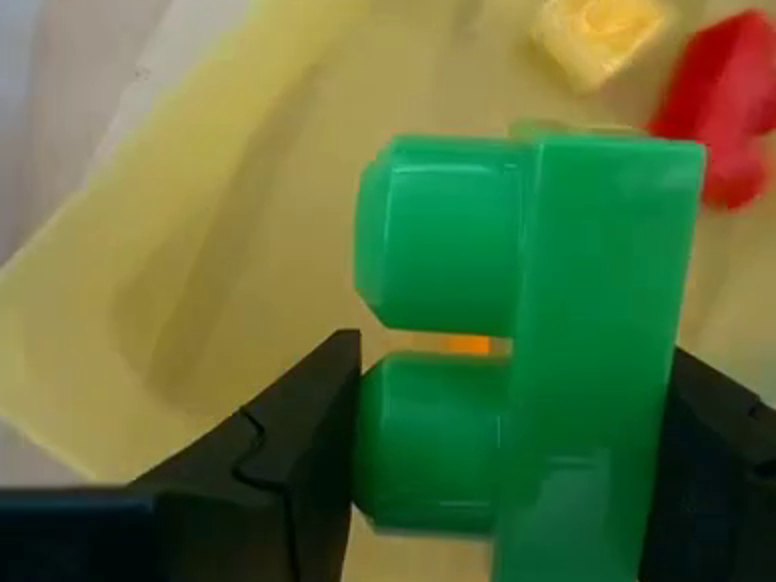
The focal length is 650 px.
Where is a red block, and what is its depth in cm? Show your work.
Location: (731, 103)
Edge pixels: (673, 79), (774, 127)
Apparent span = sqrt((774 - 673)^2 + (127 - 79)^2) = 112 px
True span ≈ 3.8 cm
Distance = focal length * true span / apparent span = 650 * 3.8 / 112 = 22.1 cm
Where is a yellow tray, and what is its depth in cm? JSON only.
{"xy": [175, 289], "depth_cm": 20.6}
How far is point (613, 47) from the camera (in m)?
0.22
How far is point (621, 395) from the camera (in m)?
0.08
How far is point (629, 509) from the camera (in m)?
0.08
